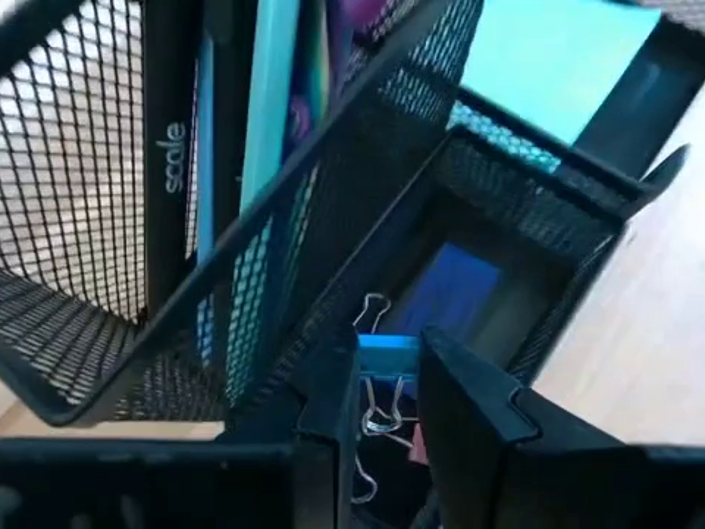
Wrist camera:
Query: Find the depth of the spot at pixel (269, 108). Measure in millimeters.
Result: 91mm.
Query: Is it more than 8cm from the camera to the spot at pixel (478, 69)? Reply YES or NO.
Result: YES.
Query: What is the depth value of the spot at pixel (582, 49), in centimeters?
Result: 17.9cm.
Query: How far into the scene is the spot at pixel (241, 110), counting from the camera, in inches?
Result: 3.6in.
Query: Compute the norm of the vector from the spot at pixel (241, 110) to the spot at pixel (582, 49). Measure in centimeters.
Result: 14.6cm.
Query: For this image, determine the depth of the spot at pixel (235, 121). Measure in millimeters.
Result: 93mm.
